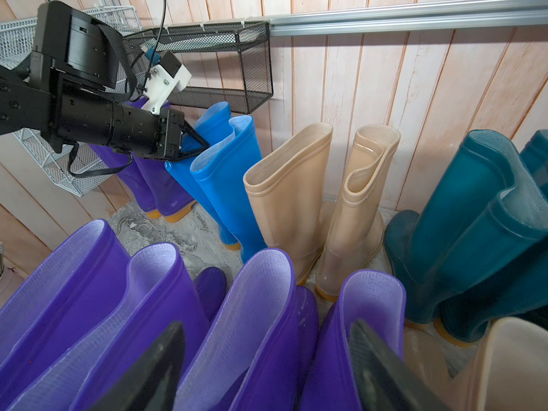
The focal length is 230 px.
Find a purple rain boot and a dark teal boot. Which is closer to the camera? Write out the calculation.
Purple rain boot: at (372, 300), depth ≈ 17.1 cm
Dark teal boot: at (486, 216), depth ≈ 22.7 cm
Depths: 17.1 < 22.7
Closer to the camera: purple rain boot
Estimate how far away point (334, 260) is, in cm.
35.4
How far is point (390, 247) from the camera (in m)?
0.469
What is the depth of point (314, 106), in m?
0.566
